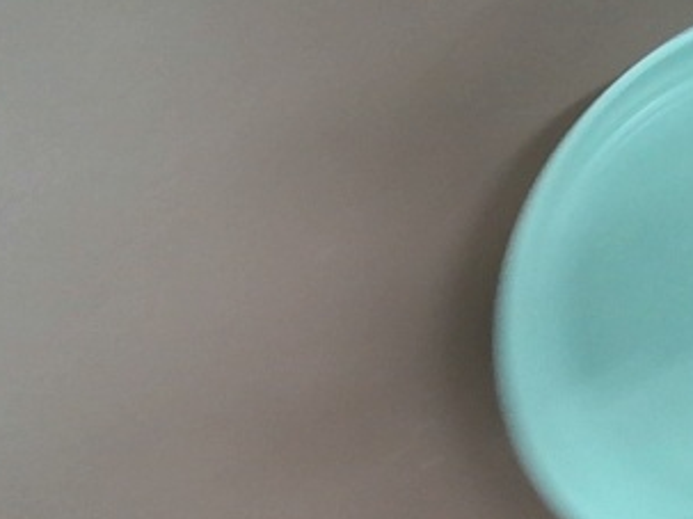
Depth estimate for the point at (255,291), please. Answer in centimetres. 29.5 centimetres.
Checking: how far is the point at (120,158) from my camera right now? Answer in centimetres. Its depth is about 28.6 centimetres.
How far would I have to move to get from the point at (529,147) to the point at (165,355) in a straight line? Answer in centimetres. Roughly 13.8 centimetres.
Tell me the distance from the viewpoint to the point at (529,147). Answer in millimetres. Somewhere near 293 millimetres.
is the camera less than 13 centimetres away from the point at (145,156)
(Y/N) N.
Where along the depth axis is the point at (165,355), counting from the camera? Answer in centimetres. I'd say 29.6 centimetres.
